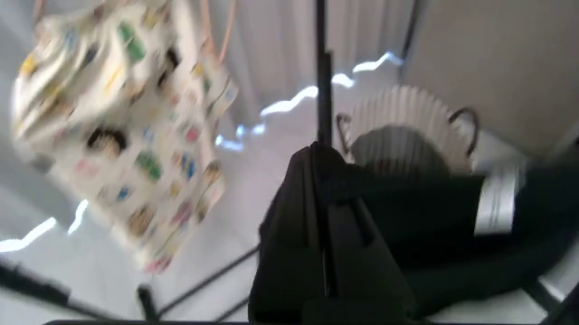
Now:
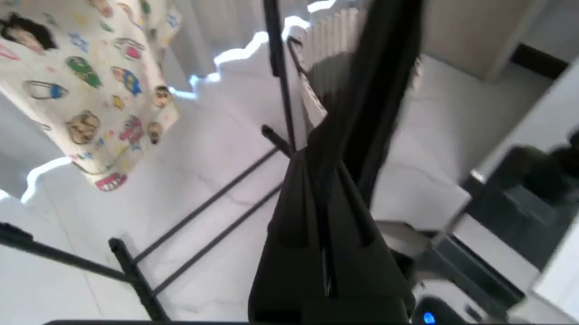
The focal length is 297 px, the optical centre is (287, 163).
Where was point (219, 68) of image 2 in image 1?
[264, 118]
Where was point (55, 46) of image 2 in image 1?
[129, 143]
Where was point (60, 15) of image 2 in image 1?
[137, 112]
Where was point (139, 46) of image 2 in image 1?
[198, 127]
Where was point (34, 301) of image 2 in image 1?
out of view
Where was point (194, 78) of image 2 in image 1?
[240, 129]
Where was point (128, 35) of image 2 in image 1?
[190, 119]
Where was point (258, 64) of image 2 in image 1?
[302, 116]
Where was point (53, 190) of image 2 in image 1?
[96, 226]
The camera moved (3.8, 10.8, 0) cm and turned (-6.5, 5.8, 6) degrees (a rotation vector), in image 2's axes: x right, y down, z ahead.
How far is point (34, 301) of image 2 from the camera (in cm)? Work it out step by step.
In image 1: out of view, so can't triangulate
Depth ≈ 96.1 cm
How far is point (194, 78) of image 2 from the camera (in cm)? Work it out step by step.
In image 1: (240, 129)
Lens distortion: small
Without the rotation = (240, 129) rotated by (6.5, -5.8, -6) degrees = (202, 100)
Shift in y = 100 − 78 = 22 px
Pixels from centre = 100 − 163 = -63 px
Depth = (focal length × move down − pixels from centre × move ahead) / shift = (297 × 10.8 − (-63) × 0) / 22 = (3207.6 − 0) / 22 = 3207.6 / 22 = 145.8 cm
